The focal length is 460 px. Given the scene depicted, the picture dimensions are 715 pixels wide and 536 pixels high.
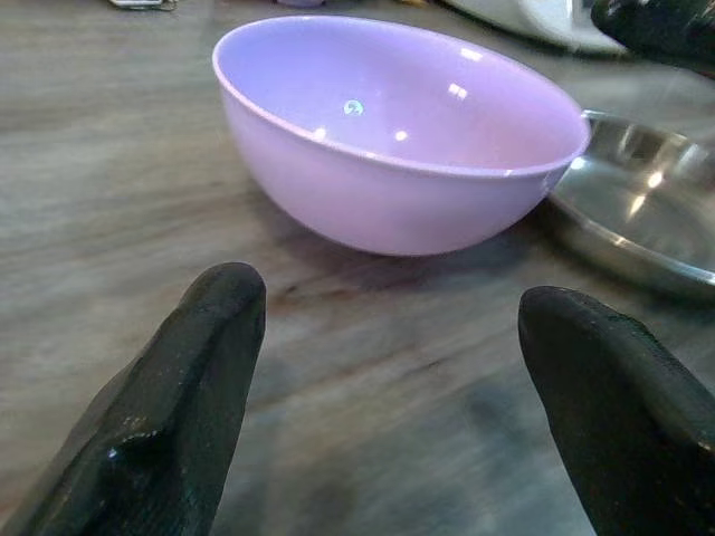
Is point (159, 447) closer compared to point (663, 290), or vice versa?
point (159, 447)

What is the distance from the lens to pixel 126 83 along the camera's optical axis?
0.27 m

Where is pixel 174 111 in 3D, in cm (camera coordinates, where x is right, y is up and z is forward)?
(-10.4, 8.6, 25.0)

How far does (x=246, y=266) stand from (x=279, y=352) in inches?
1.97

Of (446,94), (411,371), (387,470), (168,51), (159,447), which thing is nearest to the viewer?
(159,447)

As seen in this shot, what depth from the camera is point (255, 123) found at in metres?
0.14

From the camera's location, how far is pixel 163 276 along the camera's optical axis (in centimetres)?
15.8

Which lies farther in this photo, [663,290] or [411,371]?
[663,290]

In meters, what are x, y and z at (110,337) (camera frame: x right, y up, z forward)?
(-0.076, -0.022, 0.136)

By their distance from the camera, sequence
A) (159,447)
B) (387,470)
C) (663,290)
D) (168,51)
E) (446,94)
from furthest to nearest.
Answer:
(168,51) > (446,94) > (663,290) > (387,470) > (159,447)

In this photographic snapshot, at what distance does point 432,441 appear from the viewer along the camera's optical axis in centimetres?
12.8

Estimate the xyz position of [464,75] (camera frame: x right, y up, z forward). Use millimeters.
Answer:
(50, 95, 224)

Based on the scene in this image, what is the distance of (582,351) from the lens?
0.08m

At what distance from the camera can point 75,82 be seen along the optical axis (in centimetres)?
25.8

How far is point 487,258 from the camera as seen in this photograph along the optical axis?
194mm

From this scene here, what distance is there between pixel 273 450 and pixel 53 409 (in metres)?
0.06

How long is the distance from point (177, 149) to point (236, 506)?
0.564 feet

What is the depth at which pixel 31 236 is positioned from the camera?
6.39 inches

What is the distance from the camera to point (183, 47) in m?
0.33

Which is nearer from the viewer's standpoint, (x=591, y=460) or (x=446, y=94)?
(x=591, y=460)

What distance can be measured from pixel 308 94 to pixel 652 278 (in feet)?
0.56

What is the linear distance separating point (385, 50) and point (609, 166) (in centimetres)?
14.0

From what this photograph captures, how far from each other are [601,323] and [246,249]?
0.13 meters
